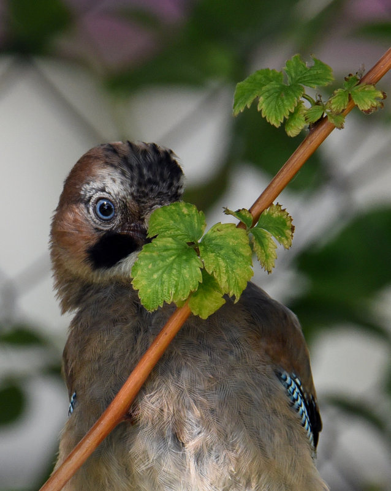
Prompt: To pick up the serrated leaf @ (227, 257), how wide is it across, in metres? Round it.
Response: approximately 0.02m

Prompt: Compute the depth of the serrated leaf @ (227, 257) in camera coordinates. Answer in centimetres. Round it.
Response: approximately 41cm

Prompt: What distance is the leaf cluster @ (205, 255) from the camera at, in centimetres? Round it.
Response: approximately 41cm

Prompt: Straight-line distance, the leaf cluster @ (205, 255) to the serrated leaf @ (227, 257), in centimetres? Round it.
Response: approximately 1cm

